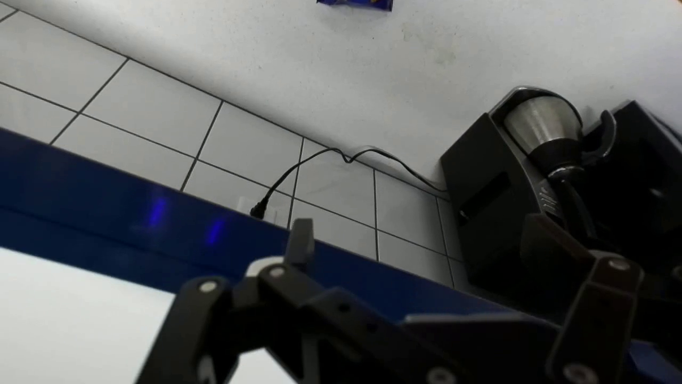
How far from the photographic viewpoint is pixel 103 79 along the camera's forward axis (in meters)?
0.741

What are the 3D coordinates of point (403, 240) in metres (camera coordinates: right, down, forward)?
(0.135, 0.120, 0.890)

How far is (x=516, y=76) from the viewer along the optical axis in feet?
2.694

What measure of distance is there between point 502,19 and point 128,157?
72.4 cm

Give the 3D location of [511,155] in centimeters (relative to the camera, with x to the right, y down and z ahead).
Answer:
(32.9, -6.3, 76.8)

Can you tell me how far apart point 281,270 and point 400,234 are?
0.798m

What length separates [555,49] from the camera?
778mm

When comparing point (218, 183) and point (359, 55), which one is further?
point (359, 55)

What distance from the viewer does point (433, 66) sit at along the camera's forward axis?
810 millimetres

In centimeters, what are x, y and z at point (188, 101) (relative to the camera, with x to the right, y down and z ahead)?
(-32.8, -18.1, 81.7)

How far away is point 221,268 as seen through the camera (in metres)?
0.245

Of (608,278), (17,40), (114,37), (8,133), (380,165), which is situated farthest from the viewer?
(380,165)

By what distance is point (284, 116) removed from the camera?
903 mm

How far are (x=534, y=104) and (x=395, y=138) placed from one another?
309mm

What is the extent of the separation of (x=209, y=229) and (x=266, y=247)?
4.0 centimetres

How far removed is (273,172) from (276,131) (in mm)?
131

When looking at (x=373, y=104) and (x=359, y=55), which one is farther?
(x=373, y=104)

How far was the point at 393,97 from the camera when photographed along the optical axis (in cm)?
86.6

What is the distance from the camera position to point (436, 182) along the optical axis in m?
1.044

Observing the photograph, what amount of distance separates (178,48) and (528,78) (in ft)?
2.400

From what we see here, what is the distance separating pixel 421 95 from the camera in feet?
2.814

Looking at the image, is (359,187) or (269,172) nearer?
(269,172)

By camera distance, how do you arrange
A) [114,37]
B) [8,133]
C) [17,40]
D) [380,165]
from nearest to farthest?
[8,133] < [17,40] < [114,37] < [380,165]
